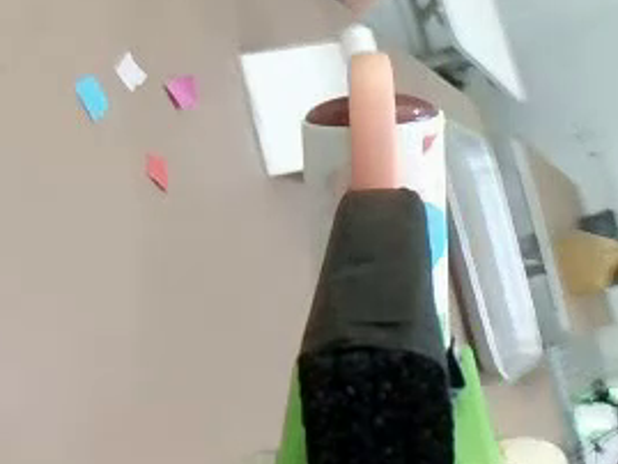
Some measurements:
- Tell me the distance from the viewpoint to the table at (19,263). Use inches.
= 15.2
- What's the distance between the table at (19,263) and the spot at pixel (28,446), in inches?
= 3.5
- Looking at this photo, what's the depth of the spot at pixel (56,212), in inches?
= 16.5
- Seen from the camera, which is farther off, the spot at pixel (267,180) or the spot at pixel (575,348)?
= spot at pixel (575,348)
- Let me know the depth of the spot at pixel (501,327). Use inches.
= 45.8
